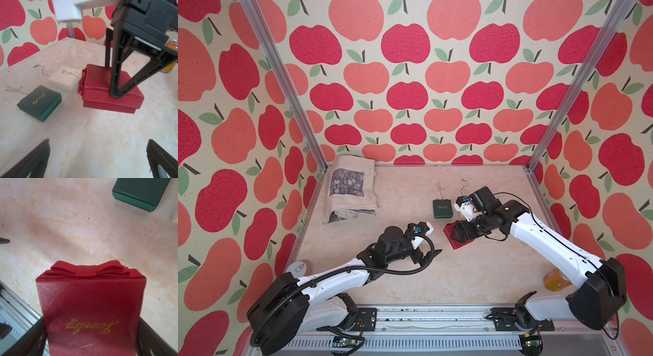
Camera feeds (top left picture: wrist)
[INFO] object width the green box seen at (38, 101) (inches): 3.5
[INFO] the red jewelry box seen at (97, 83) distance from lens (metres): 0.135
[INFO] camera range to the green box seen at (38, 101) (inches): 11.1
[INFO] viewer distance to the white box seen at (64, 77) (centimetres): 35.8
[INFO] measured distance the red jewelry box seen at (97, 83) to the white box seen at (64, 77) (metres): 0.254
